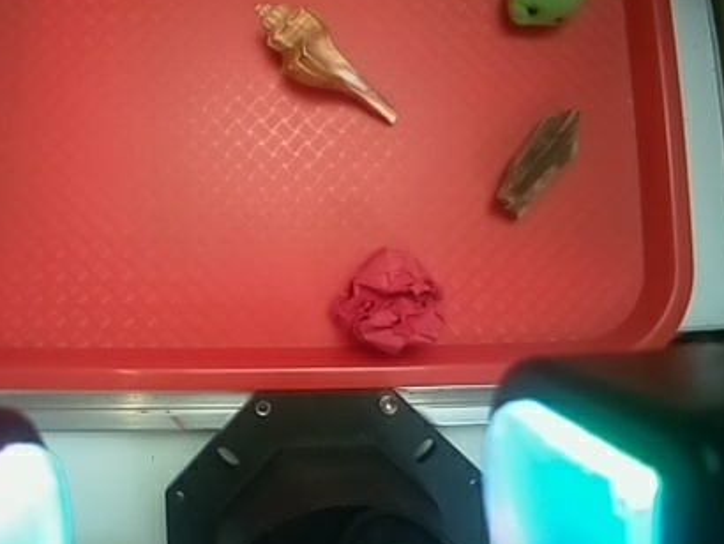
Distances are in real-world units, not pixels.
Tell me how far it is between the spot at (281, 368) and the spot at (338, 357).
0.027 m
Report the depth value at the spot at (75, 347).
0.269 m
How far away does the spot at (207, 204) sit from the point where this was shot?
0.279 m
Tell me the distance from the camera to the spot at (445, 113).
0.298 m
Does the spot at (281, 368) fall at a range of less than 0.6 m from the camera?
yes
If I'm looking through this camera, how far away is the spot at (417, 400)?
0.288 m
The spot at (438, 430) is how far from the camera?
0.288 m
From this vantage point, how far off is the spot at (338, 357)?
0.279 m
